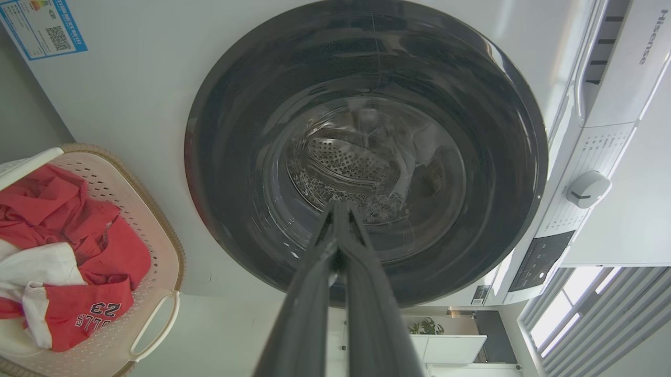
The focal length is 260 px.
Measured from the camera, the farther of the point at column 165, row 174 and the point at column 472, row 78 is the point at column 165, row 174.
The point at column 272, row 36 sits 10.3 in from the camera.
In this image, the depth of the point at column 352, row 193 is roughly 17.0 in.
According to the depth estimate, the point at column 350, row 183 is 16.5 in from the camera.
